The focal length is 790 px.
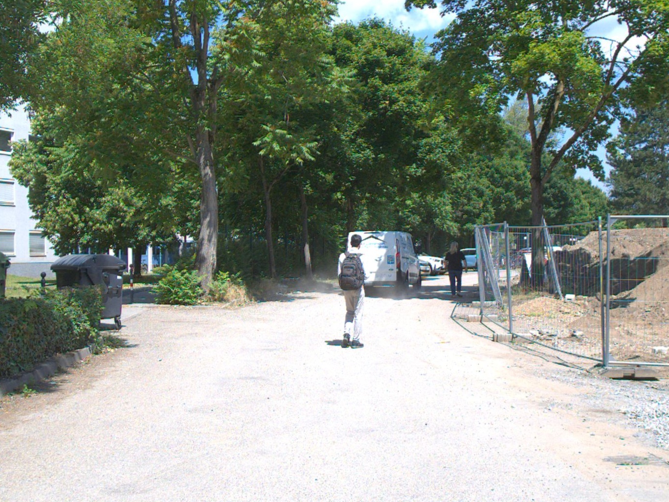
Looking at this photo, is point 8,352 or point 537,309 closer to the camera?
point 8,352

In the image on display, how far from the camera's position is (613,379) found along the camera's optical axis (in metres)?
9.87

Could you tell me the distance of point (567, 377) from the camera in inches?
400

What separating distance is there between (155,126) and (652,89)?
1211 cm

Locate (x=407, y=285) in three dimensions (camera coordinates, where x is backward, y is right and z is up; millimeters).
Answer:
(-24946, 2275, -1040)

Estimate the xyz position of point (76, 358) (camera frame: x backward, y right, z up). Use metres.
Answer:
(-10.63, -3.52, -1.39)

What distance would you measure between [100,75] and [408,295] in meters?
15.0

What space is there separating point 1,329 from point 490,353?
7.12 m

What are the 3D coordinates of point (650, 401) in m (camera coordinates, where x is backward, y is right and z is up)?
(-8.73, 3.43, -1.56)

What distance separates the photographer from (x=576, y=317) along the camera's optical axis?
54.7 ft

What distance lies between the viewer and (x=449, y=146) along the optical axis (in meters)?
34.5

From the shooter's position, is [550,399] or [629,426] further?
[550,399]

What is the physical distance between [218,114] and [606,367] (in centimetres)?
1605

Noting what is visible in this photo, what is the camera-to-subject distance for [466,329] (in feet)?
51.4

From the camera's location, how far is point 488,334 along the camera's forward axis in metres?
14.8

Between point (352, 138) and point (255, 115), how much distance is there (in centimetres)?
908

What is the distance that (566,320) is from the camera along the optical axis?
16.5 m

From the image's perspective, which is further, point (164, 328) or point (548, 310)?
point (548, 310)

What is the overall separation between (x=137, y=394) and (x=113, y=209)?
2777 centimetres

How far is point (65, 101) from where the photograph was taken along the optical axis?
11.5 metres

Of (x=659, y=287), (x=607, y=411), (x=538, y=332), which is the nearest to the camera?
(x=607, y=411)

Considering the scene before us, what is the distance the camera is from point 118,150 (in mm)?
22640

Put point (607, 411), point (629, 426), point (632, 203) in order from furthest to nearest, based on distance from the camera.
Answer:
point (632, 203) > point (607, 411) > point (629, 426)
